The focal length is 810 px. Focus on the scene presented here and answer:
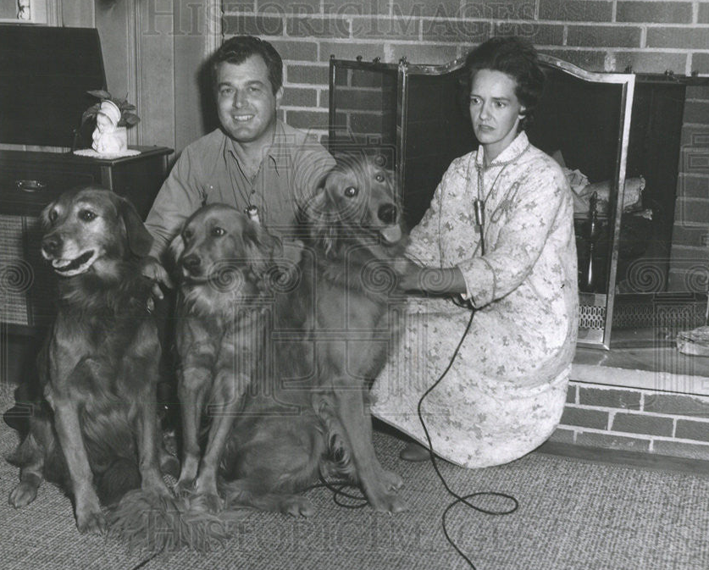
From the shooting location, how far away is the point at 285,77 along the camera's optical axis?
8.31 feet

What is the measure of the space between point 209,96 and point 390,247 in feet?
3.04

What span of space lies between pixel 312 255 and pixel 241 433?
48 cm

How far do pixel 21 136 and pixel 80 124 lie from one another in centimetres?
24

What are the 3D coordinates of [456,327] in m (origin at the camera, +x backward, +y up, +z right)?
(-2.31, -0.12, 0.29)

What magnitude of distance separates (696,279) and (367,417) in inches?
44.9

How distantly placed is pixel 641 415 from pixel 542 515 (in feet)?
1.89

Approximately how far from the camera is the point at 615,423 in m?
2.52

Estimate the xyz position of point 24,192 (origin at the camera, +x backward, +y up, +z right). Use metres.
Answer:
(-2.48, 0.29, -1.02)

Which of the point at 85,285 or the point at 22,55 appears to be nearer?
the point at 85,285

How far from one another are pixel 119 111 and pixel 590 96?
1.48 m

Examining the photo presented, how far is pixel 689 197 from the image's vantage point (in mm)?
2456

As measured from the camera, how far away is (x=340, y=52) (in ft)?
8.13

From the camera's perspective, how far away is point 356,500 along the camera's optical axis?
7.01 feet

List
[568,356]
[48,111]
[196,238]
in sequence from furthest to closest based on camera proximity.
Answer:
[48,111], [568,356], [196,238]

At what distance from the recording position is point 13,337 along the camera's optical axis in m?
2.63

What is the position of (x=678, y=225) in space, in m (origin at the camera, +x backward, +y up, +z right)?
(-2.52, 0.18, 0.99)

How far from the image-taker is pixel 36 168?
2.49m

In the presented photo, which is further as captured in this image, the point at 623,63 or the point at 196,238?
the point at 623,63

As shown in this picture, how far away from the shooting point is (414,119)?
8.32 ft

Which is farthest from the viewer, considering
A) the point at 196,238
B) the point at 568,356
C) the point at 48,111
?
the point at 48,111

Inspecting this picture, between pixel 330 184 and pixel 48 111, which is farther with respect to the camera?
pixel 48 111

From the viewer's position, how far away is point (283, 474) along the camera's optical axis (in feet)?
6.89
